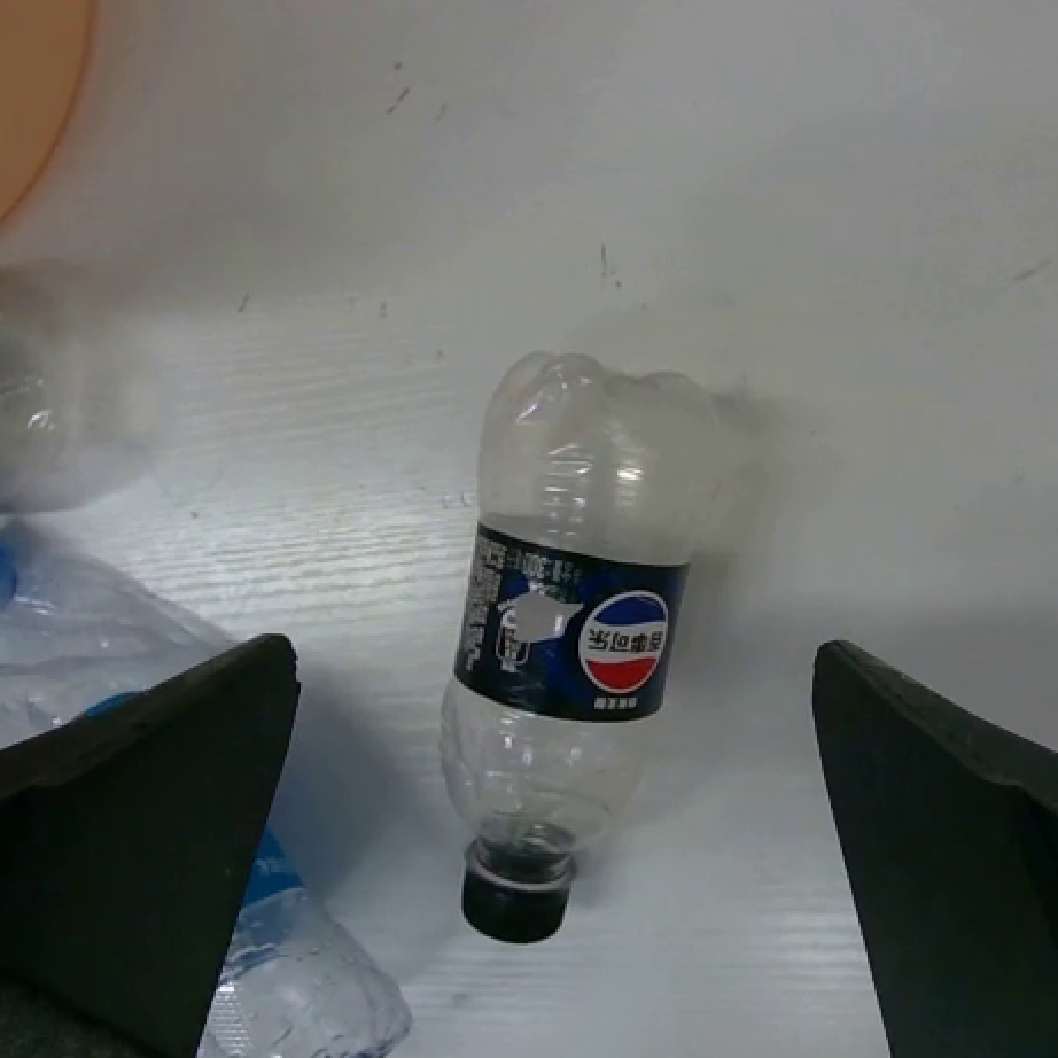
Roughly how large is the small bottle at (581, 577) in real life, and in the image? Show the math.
True size: about 15.3 cm
Endpoints: (528, 941), (612, 371)
Apparent size = sqrt((612 - 528)^2 + (941 - 371)^2) = 576 px
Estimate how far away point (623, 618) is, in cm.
22.1
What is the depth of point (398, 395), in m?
0.280
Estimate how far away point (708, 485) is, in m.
0.234
